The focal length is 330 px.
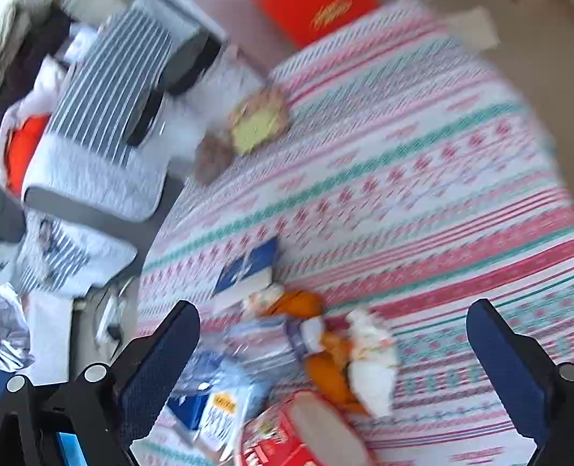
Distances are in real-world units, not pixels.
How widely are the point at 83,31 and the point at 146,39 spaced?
0.206 meters

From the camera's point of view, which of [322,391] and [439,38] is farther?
[439,38]

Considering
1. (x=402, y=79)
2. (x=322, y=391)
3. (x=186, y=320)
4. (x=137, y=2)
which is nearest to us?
(x=186, y=320)

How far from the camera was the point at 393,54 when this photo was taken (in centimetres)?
35.1

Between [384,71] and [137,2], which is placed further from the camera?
[137,2]

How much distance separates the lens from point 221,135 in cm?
43.9

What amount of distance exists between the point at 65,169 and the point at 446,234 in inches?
26.49

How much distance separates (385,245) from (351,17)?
725 mm

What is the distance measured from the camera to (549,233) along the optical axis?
0.193 m

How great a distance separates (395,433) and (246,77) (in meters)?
0.404

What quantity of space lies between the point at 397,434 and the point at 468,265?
5.97 inches

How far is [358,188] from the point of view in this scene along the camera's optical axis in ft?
1.074

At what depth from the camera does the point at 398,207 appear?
0.955 ft

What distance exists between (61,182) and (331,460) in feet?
2.127

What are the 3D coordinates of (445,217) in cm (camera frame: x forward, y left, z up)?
(25.8, -13.5, 1.2)

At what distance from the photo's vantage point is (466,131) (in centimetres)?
26.5

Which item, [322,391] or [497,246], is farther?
[322,391]

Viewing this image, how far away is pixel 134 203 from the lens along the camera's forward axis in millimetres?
680

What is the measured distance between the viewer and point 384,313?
26.8 centimetres

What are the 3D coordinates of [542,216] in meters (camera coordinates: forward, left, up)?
(0.201, -0.197, 0.010)

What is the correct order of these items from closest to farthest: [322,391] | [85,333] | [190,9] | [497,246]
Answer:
[497,246]
[322,391]
[190,9]
[85,333]

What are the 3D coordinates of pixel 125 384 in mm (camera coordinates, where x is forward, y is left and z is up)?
(70, 42, -38)

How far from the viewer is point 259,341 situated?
29.8 cm
